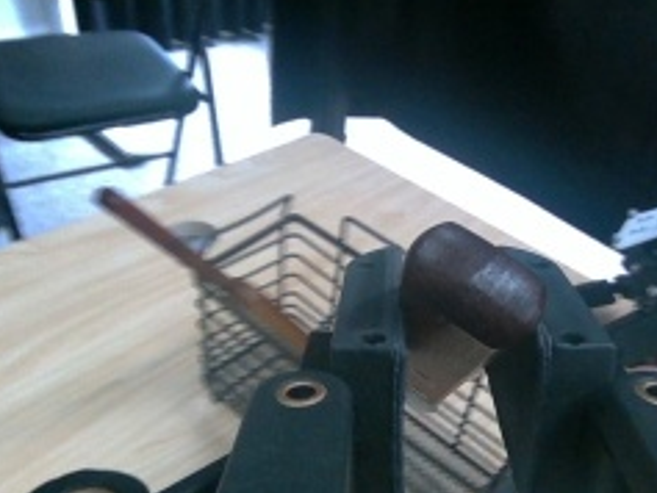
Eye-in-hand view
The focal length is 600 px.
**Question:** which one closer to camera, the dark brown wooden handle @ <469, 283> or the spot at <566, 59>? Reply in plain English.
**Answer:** Out of the dark brown wooden handle @ <469, 283> and the spot at <566, 59>, closest to the camera is the dark brown wooden handle @ <469, 283>.

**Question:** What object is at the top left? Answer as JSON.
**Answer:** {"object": "folding chair"}

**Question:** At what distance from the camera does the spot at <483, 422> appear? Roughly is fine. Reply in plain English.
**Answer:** In this image, the depth of the spot at <483, 422> is roughly 420 mm.

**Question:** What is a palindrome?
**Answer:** A palindrome is a word or phrase that reads the same forwards and backwards.

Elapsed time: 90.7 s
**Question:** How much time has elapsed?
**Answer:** 90.7 seconds

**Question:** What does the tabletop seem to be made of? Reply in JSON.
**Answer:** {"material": "wood"}

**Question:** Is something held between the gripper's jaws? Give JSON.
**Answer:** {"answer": true}

